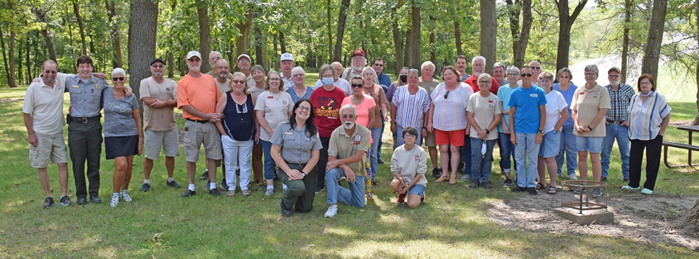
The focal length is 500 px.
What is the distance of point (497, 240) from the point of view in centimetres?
503

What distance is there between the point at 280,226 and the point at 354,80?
2.24 m

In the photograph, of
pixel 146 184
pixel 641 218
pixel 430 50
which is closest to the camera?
pixel 641 218

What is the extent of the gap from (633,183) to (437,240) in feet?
12.8

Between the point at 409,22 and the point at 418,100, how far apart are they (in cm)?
1093

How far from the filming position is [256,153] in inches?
290

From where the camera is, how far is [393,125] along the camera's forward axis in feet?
26.3

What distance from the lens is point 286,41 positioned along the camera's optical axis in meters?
31.0

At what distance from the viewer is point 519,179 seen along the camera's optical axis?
7.17 m

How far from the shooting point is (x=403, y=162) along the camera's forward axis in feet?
20.9

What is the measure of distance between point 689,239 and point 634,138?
2.50 meters

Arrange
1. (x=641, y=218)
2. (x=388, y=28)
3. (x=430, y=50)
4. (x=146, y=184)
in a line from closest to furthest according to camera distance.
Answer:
(x=641, y=218)
(x=146, y=184)
(x=388, y=28)
(x=430, y=50)

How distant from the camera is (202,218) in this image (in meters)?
5.77

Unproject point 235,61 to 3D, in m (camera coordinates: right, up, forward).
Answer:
(-5.55, 3.32, 24.58)

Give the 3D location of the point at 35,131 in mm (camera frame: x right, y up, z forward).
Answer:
(-3746, -24, 6012)

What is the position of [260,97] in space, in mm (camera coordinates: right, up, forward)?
(-1198, 426, 6762)

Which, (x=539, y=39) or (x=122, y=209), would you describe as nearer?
(x=122, y=209)

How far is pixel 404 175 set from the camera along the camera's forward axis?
6.36m

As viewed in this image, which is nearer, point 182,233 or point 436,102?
point 182,233

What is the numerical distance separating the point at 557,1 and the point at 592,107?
13.8m

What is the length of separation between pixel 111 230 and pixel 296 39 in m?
28.7

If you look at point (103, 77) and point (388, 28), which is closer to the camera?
point (103, 77)

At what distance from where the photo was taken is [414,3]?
14.6 meters
